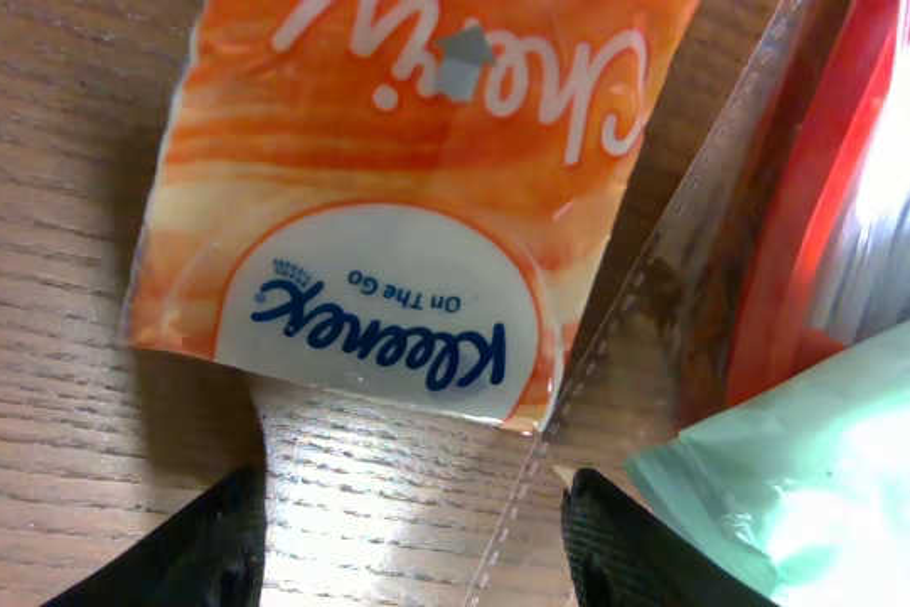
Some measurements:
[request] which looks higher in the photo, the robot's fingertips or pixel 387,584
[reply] The robot's fingertips are higher in the photo.
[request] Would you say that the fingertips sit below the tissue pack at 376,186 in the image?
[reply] Yes.
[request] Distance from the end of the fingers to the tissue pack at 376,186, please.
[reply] I estimate 2.4 inches.
